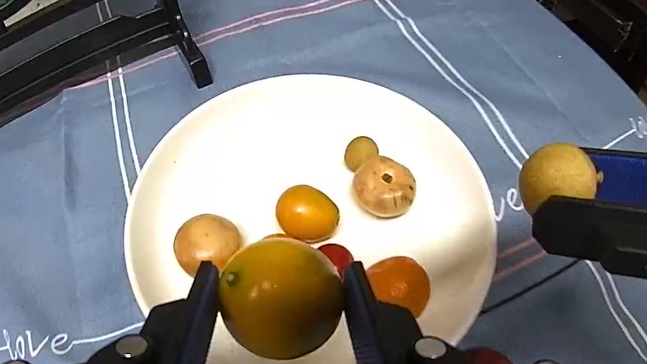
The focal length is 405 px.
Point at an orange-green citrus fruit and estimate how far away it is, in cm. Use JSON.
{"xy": [280, 299], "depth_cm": 10.3}
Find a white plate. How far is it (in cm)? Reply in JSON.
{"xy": [279, 118], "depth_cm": 33.2}
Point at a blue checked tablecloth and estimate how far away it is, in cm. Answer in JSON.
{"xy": [345, 1], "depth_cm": 42.8}
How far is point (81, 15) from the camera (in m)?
0.480
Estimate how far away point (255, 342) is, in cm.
10.5
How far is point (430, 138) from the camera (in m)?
0.302
